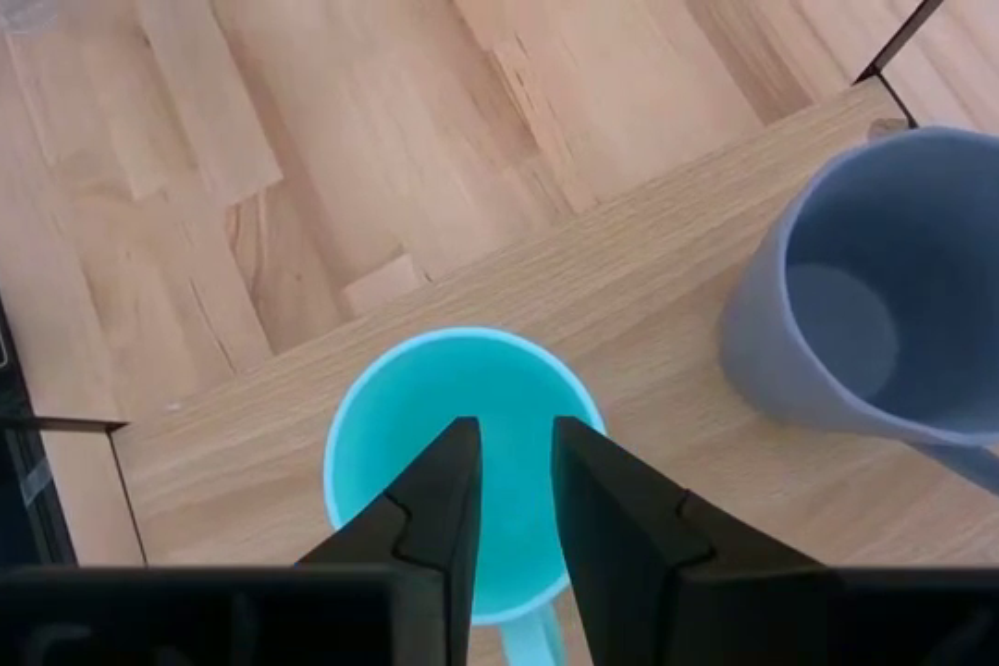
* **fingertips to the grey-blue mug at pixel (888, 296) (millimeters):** 206
